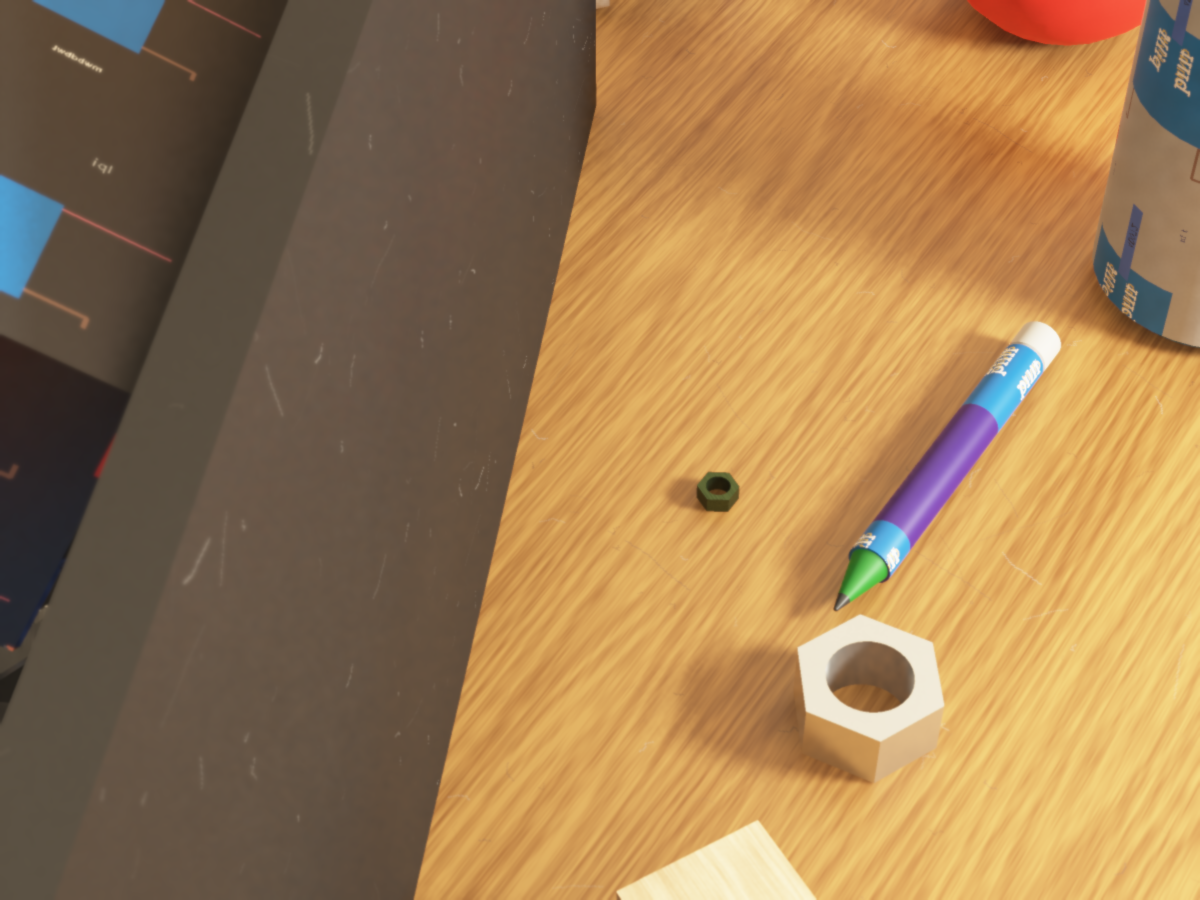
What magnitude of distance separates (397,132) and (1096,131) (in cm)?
34.9

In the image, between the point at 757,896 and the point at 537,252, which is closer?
the point at 757,896

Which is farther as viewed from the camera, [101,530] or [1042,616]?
[1042,616]

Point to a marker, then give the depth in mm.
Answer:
(947, 461), 581 mm

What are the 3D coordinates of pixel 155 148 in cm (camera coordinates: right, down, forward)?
(-7.3, -5.0, 37.1)

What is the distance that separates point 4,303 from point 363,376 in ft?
0.268

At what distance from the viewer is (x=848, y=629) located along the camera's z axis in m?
0.537

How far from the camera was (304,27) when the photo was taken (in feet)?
1.190

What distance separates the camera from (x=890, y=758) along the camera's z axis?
52.3cm

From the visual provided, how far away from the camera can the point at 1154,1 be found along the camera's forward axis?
56.9 centimetres

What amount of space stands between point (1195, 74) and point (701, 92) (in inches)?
7.25

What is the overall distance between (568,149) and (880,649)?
0.610 feet

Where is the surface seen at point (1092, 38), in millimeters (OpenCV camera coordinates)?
(152, -127, 696)

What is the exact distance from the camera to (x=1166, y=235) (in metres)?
0.598

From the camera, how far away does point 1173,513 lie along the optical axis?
0.584 m

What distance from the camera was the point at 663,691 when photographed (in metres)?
0.545

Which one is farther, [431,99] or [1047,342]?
[1047,342]

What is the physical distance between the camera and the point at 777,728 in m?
0.538
